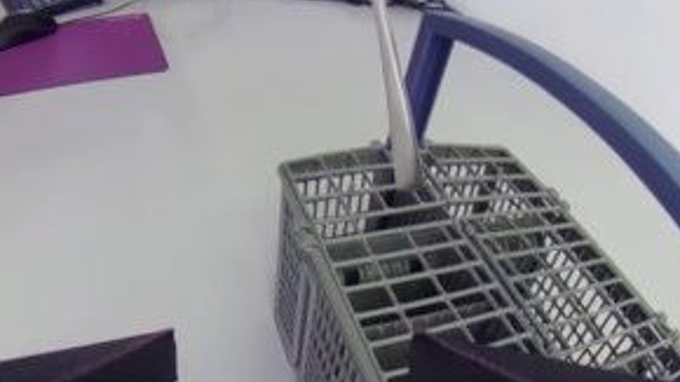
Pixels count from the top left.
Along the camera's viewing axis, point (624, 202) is 0.521 metres out.
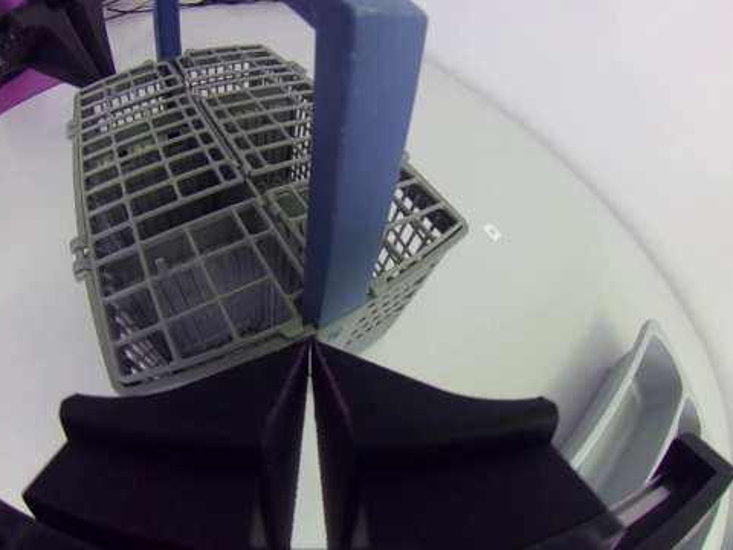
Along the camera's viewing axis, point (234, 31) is 0.507 metres out.
